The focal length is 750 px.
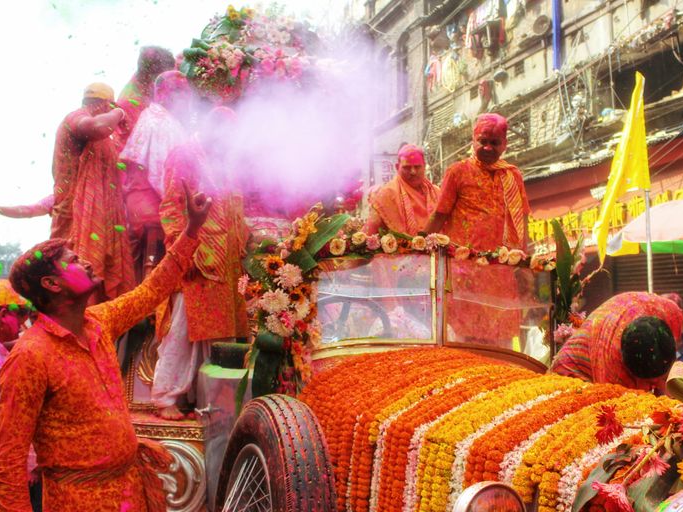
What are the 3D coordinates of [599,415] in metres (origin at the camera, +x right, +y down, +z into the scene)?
(0.74, 0.46, 2.10)

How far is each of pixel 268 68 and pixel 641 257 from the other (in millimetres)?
11352

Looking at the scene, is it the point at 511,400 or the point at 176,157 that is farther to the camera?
the point at 176,157

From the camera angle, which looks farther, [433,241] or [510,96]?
[510,96]

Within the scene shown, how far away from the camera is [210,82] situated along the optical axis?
5.49 meters

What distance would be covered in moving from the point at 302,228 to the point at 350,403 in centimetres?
111

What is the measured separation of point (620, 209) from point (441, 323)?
11.2 metres

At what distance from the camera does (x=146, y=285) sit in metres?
3.60

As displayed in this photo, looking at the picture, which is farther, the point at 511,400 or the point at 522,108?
the point at 522,108

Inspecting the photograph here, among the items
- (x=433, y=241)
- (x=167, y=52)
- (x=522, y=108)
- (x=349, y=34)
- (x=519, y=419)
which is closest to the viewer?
(x=519, y=419)

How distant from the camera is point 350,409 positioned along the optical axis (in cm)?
327

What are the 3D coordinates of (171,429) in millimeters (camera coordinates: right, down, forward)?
(-1007, 1033, 4539)

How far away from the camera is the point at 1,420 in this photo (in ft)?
8.85

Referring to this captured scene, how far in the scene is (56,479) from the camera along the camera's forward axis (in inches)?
111

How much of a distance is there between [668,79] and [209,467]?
14292 millimetres

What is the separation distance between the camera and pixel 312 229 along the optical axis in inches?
159

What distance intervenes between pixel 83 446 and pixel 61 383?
249 mm

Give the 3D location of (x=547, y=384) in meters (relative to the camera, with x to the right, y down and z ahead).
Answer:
(0.84, 0.52, 2.99)

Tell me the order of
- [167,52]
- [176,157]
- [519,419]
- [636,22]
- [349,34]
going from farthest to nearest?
[636,22], [349,34], [167,52], [176,157], [519,419]

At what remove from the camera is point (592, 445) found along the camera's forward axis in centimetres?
221

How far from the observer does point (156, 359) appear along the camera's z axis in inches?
201

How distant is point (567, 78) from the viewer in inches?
684

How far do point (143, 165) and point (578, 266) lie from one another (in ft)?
9.44
